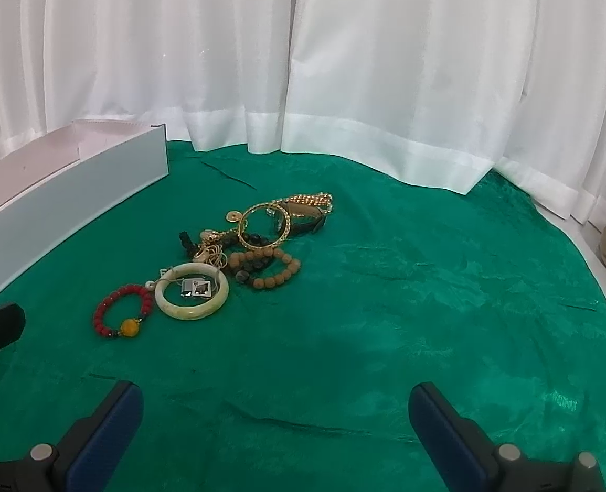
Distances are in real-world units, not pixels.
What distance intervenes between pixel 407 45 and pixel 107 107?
683 millimetres

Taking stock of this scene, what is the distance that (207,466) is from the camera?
7.02 inches

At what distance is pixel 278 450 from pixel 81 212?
41.6 cm

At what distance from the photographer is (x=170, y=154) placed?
0.625 metres

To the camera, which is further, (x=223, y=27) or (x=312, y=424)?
(x=223, y=27)

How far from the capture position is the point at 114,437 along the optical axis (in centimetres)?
6.9

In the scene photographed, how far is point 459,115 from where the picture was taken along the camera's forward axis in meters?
0.543

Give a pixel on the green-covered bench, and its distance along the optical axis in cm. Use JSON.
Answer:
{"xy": [411, 324], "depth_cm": 31.6}

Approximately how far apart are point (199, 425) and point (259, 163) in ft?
1.651

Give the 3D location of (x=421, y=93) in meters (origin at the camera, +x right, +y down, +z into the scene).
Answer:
(0.226, -0.293, 0.530)

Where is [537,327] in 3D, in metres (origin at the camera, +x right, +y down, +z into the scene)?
(0.308, 0.092, 0.327)

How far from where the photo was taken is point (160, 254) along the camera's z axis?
1.199 ft

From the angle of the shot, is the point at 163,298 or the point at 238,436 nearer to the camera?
the point at 238,436

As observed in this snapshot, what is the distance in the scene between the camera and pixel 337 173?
59.6 cm

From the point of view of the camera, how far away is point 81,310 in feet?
0.907

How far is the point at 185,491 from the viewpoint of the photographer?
160 mm

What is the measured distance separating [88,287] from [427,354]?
1.222 feet
